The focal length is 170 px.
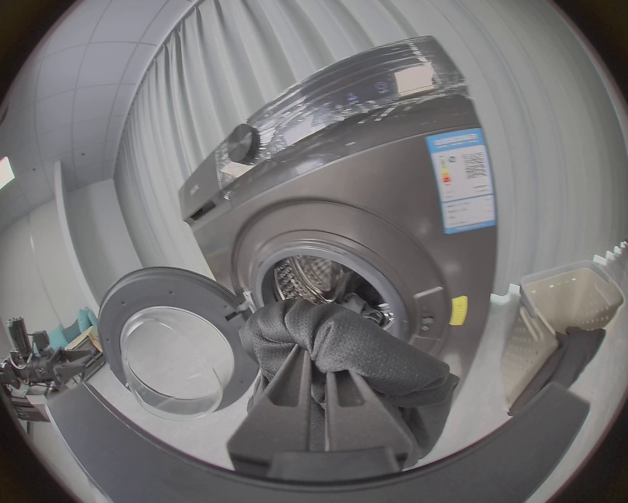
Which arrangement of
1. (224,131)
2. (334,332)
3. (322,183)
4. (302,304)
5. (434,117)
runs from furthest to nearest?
(224,131) > (322,183) > (434,117) > (302,304) > (334,332)

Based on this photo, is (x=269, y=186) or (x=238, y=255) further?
(x=238, y=255)

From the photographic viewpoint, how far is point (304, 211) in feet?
0.793

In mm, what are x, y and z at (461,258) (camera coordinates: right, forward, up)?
(182, 170, -10)

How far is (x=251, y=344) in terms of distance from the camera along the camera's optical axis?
87mm

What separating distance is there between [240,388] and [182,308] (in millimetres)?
285

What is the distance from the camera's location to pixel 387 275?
0.762 ft

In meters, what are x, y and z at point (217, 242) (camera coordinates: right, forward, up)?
(-0.221, 0.355, 0.018)

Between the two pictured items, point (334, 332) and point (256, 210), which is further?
point (256, 210)

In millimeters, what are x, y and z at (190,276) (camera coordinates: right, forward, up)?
(-279, 329, -59)

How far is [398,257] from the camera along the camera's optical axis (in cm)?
21.1

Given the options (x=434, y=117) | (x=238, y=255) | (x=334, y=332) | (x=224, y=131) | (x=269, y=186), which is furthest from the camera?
(x=224, y=131)

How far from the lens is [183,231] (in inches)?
51.17

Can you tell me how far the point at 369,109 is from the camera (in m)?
0.141

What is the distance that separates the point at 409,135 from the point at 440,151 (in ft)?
0.123

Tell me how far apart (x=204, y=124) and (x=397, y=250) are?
1286 millimetres

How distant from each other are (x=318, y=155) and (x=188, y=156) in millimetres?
1303

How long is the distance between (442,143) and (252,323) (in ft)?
0.763

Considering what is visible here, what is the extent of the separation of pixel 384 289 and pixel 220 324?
1.204 feet

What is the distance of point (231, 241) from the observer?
0.332 metres

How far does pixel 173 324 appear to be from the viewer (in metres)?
0.301

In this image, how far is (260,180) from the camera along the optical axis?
0.239 metres

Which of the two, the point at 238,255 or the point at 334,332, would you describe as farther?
the point at 238,255
